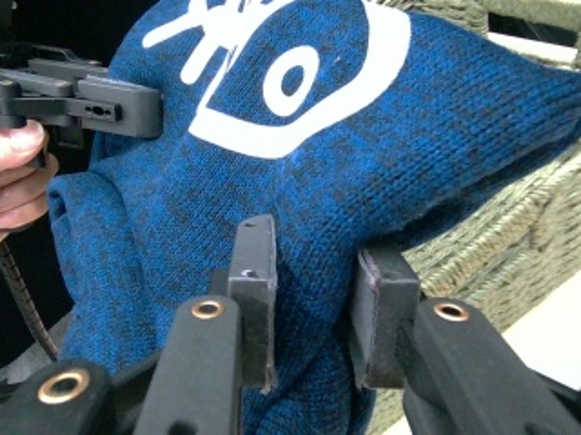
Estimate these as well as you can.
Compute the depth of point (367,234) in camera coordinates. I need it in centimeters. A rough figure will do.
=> 8 centimeters
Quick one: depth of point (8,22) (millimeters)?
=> 223 millimeters
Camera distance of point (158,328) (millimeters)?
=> 136 millimeters
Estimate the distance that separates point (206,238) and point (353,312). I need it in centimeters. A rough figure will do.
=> 6 centimeters
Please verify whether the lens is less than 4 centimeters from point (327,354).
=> no
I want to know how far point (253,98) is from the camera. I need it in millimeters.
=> 122 millimeters
